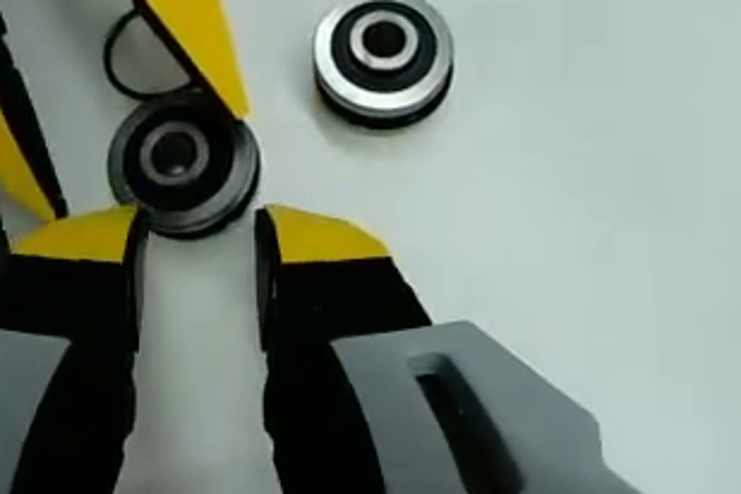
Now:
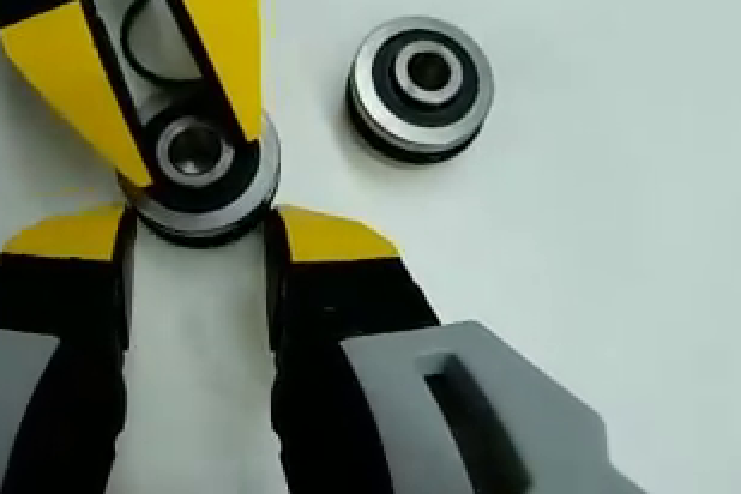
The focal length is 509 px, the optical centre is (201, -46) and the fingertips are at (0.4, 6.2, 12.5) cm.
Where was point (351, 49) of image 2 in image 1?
[310, 29]
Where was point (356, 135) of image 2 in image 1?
[325, 109]
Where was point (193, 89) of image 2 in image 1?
[169, 98]
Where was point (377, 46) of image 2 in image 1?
[334, 24]
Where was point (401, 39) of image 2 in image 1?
[355, 13]
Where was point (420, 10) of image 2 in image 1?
out of view
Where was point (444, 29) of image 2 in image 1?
out of view
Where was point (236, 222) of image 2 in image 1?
[221, 211]
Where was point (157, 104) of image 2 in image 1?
[139, 116]
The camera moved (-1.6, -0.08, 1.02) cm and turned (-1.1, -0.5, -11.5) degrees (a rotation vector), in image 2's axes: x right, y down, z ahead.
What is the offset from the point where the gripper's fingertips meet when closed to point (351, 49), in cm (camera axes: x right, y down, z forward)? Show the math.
Match in image 1: (310, 29)
Lens distortion: too large to triangulate
Depth ≈ 15.5 cm
Right of the camera ≈ 4.7 cm
Down from the camera ≈ 3.0 cm
Offset = (right, down, depth) - fingertips = (4.7, 3.0, 15.5) - (0.4, 6.2, 12.5) = (4.3, -3.2, 3.0) cm
If I closed now, would that point be between the fingertips? no
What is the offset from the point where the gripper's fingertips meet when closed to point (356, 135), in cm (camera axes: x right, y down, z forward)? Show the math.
Match in image 1: (325, 109)
Lens distortion: too large to triangulate
Depth ≈ 13.6 cm
Right of the camera ≈ 4.5 cm
Down from the camera ≈ 5.2 cm
Offset = (right, down, depth) - fingertips = (4.5, 5.2, 13.6) - (0.4, 6.2, 12.5) = (4.1, -1.0, 1.1) cm
If I closed now, would that point be between the fingertips? maybe
